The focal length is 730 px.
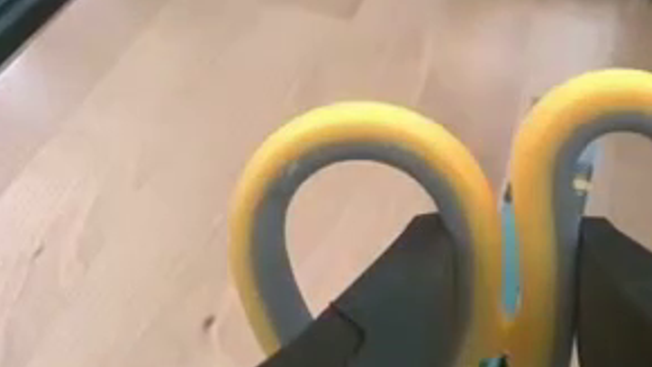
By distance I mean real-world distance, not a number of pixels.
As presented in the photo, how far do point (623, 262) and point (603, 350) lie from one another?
0.011m

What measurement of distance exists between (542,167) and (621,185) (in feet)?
0.740

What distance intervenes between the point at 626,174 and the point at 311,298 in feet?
0.487

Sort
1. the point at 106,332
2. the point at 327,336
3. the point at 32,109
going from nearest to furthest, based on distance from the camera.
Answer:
the point at 327,336, the point at 106,332, the point at 32,109

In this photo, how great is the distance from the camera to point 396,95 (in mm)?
336

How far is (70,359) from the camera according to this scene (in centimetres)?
25.0

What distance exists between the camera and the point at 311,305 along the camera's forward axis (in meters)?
0.262

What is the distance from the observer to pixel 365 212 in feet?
0.949

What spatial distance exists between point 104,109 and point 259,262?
24.1 cm

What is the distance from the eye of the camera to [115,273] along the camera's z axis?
27.2 centimetres

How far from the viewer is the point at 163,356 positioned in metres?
0.250

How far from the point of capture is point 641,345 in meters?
0.073

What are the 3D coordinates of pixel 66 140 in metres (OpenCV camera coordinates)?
(-0.102, -0.018, 0.316)

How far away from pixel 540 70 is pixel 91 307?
0.739 ft

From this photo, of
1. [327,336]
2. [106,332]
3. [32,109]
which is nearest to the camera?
[327,336]

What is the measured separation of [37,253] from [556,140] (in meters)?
0.226

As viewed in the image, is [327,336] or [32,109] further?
[32,109]

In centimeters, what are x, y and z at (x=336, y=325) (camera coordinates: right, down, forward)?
(0.1, 1.4, 7.6)

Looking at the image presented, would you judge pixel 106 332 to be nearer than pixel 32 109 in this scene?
Yes

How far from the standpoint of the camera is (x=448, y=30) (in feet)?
1.213

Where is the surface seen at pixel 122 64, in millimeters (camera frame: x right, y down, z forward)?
(-89, -54, 347)

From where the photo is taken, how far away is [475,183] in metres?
0.099
